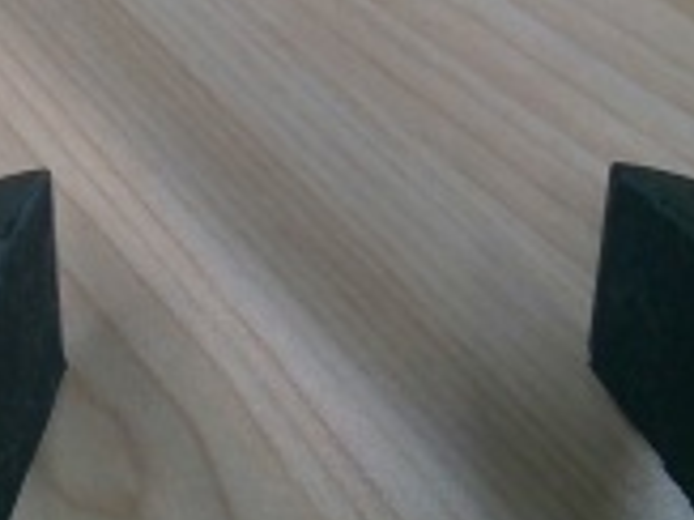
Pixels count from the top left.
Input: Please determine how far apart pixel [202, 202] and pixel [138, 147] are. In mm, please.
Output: 12 millimeters
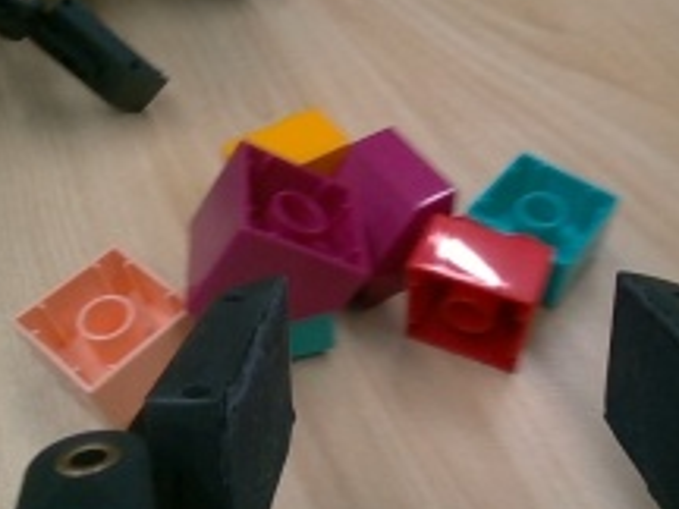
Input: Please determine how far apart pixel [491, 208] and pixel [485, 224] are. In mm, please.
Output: 10 millimeters
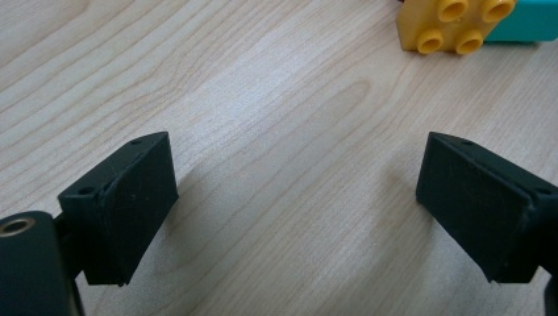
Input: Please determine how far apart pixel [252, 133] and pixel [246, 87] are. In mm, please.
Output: 21 millimeters
